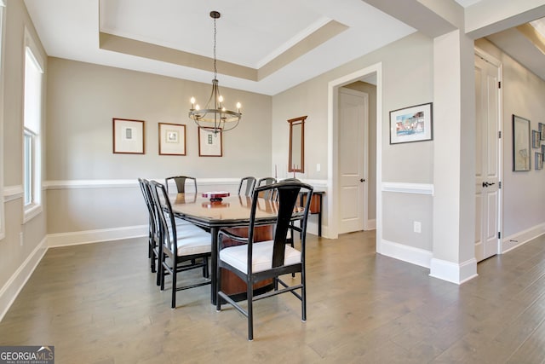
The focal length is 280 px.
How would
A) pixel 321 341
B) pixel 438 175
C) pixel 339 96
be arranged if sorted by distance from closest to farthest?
1. pixel 321 341
2. pixel 438 175
3. pixel 339 96

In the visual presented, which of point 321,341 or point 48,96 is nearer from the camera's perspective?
point 321,341

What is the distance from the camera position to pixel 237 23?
342cm

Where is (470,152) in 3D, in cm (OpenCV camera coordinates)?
(190, -29, 270)

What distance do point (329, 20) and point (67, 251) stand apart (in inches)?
170

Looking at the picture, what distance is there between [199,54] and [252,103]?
1430mm

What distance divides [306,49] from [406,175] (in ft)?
6.70

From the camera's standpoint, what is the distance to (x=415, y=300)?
2.25 m

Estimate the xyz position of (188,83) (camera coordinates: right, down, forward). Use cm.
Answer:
(-142, -167, 476)

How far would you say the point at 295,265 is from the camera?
1924mm

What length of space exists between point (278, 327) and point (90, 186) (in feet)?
11.7

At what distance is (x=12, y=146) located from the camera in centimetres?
233

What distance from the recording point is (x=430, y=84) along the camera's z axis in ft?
9.75

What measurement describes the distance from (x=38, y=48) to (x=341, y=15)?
3419 mm

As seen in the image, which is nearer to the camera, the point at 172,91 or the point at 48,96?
the point at 48,96

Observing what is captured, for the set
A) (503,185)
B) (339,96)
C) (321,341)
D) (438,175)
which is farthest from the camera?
(339,96)

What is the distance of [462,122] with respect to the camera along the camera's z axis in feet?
8.55

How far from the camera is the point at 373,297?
2.31 meters

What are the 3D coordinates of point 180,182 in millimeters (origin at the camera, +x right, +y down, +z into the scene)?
(-1392, 13, 4242)

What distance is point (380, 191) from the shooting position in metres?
3.52

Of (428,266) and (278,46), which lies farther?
(278,46)

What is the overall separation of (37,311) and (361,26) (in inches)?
151

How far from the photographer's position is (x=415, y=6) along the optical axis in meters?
2.29
